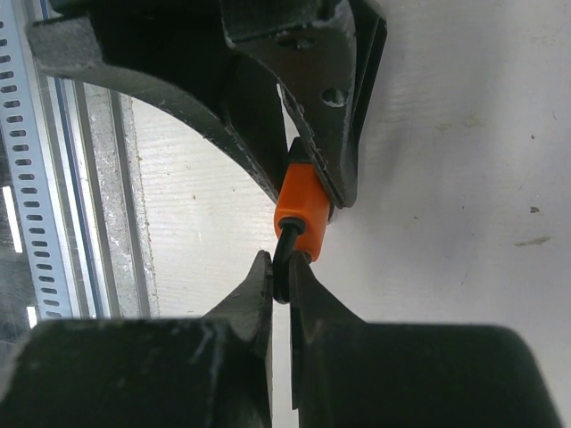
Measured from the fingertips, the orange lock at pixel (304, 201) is 2.7 centimeters away.
